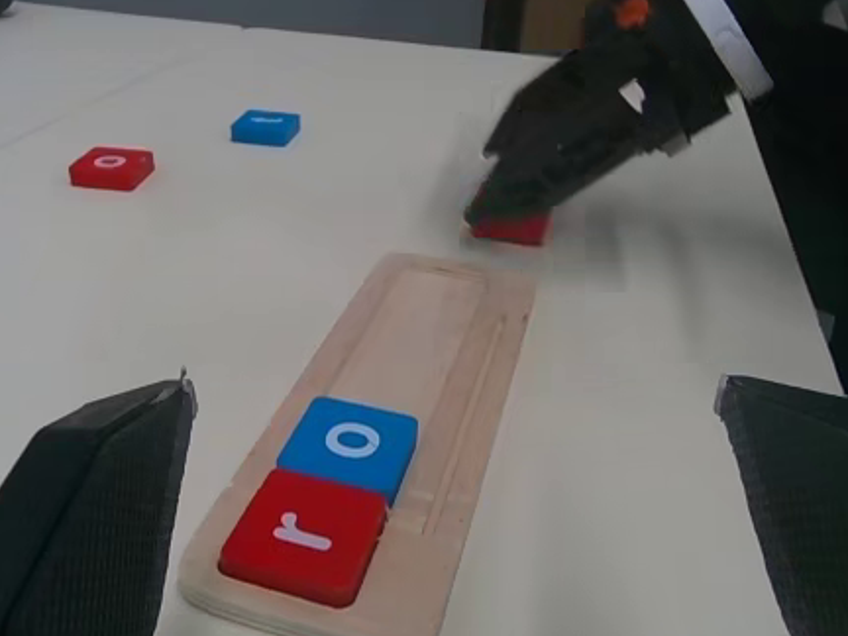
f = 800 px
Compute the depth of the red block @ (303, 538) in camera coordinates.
approx. 0.184 meters
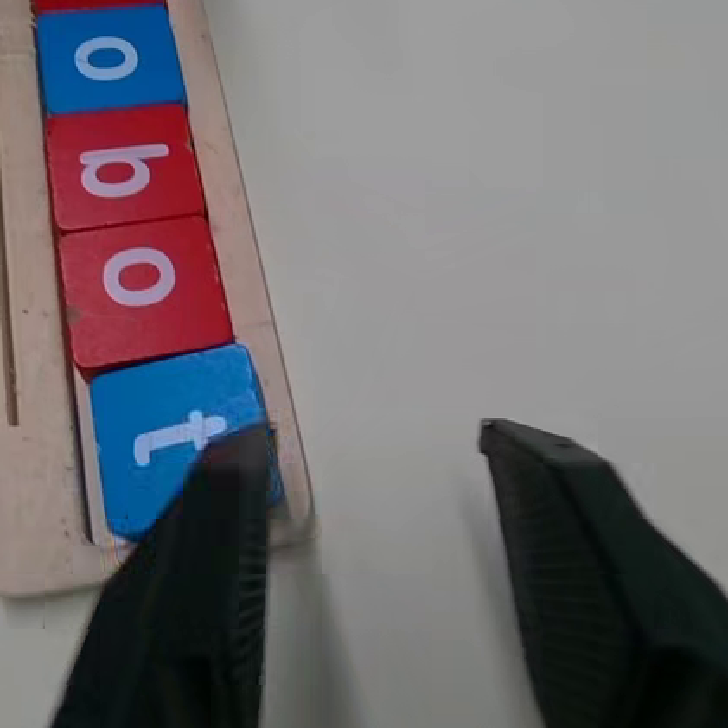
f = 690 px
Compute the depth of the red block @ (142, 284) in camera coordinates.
approx. 0.128 meters
